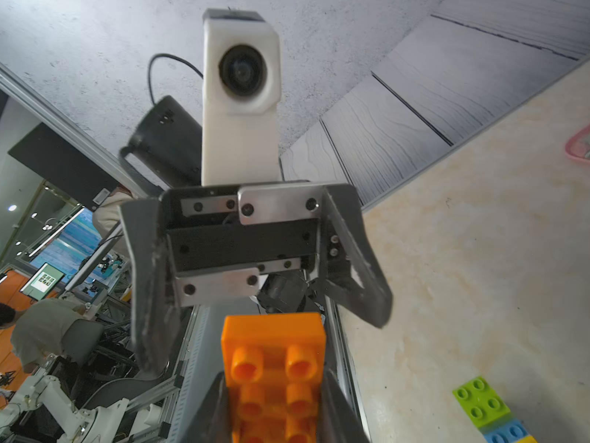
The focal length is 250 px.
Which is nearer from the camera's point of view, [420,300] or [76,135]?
[420,300]

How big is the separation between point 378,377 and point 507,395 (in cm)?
14.4

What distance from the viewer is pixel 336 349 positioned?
16.92 inches

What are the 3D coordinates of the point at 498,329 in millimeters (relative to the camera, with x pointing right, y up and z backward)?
(249, -124, -320)

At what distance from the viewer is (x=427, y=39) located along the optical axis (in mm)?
529

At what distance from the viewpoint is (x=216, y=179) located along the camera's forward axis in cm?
14.3

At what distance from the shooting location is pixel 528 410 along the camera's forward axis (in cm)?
26.2

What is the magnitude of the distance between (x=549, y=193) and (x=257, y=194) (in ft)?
1.496

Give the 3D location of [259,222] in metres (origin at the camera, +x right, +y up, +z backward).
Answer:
(-0.021, -0.001, -0.144)

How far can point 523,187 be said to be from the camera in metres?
0.415

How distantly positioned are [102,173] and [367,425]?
828 mm

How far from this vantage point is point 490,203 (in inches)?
16.98

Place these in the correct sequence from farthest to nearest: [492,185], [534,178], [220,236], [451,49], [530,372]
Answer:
1. [451,49]
2. [492,185]
3. [534,178]
4. [530,372]
5. [220,236]

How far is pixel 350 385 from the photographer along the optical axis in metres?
0.383

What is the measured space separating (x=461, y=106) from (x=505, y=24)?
13.0 cm

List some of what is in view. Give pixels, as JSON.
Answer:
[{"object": "orange brick", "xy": [274, 368]}]

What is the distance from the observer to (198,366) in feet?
2.101

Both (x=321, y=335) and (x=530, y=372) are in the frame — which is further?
(x=530, y=372)
